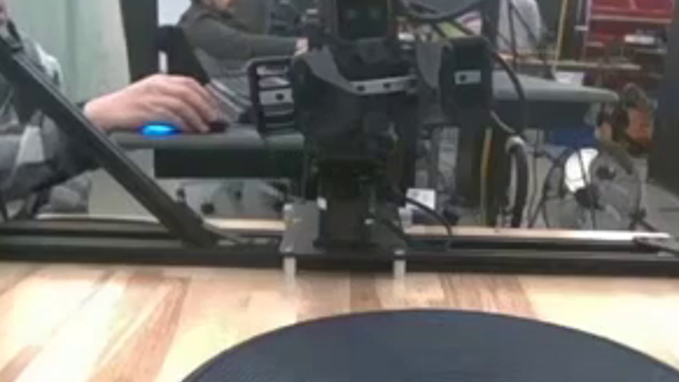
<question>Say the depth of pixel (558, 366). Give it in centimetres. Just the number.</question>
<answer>54.0</answer>
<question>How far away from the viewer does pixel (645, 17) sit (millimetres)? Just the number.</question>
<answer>4815</answer>
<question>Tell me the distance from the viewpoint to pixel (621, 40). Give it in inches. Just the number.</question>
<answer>191.5</answer>
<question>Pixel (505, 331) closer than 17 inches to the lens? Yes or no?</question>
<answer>no</answer>
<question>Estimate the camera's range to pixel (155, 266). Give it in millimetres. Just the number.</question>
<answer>755</answer>
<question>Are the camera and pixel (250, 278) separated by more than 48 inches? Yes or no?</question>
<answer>no</answer>
